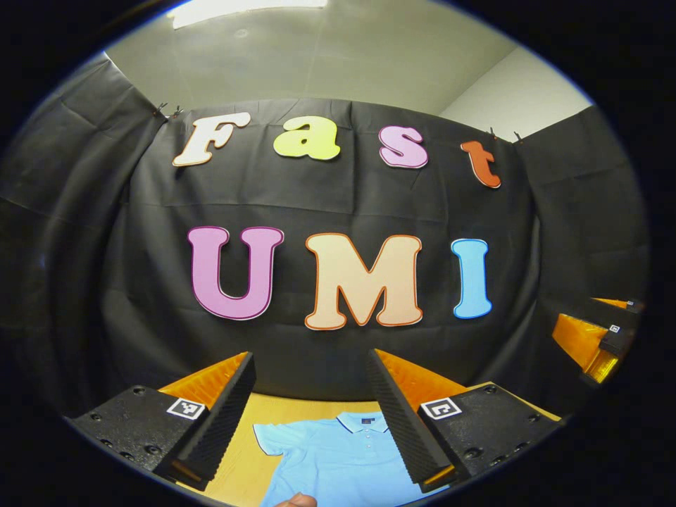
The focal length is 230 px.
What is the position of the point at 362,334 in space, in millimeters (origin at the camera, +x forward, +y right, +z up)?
(588, 72, -256)

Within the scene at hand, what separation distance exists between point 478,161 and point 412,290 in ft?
2.152

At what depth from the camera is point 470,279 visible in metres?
0.606

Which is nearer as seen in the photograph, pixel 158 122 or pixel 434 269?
pixel 434 269

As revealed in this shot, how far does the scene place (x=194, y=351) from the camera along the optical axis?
542 mm

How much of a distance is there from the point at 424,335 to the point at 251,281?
0.527 m

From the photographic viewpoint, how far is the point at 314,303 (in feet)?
1.941

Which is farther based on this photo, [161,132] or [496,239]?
[161,132]

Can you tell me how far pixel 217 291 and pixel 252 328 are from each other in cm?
15.8

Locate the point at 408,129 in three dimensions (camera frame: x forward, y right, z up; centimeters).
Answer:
(76.7, 30.4, 57.9)

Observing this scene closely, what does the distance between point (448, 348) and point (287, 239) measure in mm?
606

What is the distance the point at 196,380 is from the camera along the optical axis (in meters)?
0.084

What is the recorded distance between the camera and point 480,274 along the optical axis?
610 mm

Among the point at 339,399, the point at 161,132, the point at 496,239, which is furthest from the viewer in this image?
the point at 161,132

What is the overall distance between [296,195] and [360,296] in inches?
15.32

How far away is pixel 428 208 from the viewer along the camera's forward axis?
0.666m

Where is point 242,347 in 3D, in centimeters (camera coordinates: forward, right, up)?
(55.9, -27.1, -31.2)

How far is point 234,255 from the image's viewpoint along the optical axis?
0.594 meters

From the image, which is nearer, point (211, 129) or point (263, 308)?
point (263, 308)

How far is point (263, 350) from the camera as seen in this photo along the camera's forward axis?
0.563 meters

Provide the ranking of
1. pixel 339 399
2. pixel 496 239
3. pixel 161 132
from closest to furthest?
pixel 339 399
pixel 496 239
pixel 161 132

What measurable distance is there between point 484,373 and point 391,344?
0.407m

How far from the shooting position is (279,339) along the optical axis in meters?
0.571
